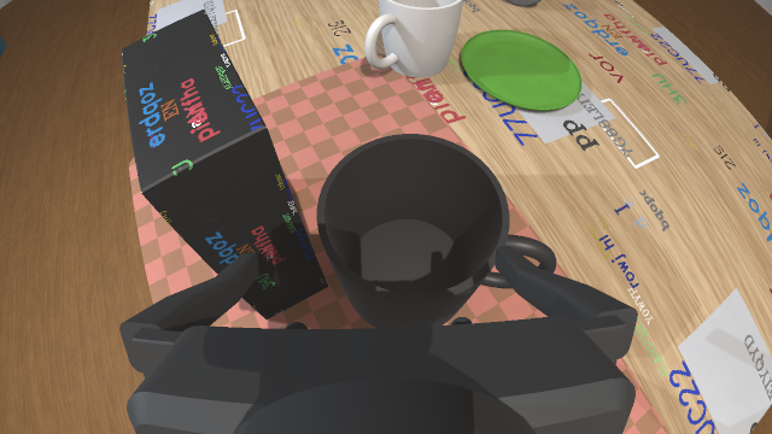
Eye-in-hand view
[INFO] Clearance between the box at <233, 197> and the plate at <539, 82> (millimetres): 208mm
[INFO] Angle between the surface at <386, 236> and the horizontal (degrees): 0°
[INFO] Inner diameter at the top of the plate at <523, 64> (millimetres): 130mm
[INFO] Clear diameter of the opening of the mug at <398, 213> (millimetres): 89mm
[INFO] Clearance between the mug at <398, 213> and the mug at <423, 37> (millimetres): 137mm
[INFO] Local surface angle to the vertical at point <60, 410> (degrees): 90°
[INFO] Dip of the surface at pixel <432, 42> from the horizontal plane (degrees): 86°
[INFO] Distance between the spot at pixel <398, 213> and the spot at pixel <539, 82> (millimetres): 219mm
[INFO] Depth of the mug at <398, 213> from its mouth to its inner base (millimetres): 84mm
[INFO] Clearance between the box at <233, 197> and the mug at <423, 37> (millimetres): 129mm
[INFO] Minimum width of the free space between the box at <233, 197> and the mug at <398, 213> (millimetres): 7mm
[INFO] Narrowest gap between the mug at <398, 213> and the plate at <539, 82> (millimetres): 143mm
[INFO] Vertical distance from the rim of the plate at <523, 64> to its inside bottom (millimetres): 7mm
